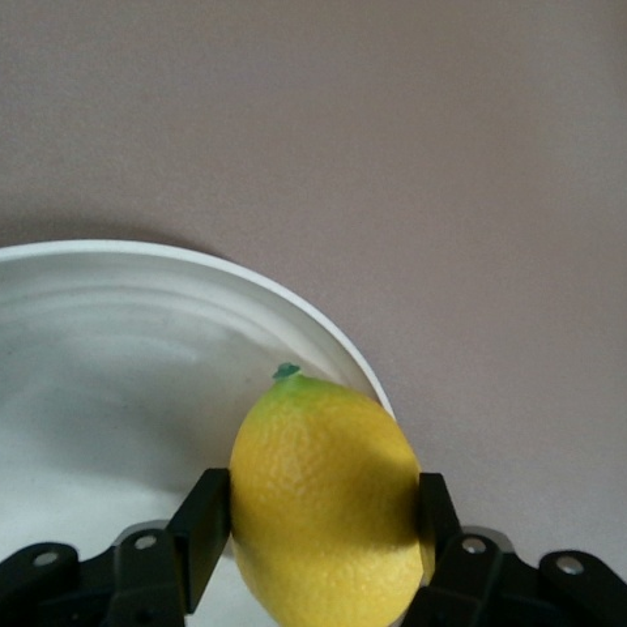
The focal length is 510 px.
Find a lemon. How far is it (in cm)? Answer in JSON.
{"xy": [325, 495], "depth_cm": 13.5}
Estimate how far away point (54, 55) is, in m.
0.134
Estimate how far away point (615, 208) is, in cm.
24.8
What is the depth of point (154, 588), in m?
0.091
